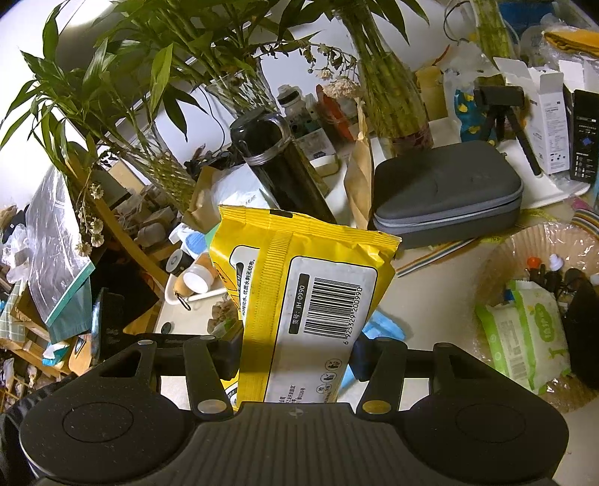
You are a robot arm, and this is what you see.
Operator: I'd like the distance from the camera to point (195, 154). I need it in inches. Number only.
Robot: 40.3
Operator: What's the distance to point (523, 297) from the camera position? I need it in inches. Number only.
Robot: 8.5
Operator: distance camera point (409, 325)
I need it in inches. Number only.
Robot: 12.5
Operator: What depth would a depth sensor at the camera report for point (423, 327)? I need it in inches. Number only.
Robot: 12.1
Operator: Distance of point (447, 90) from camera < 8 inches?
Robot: No.
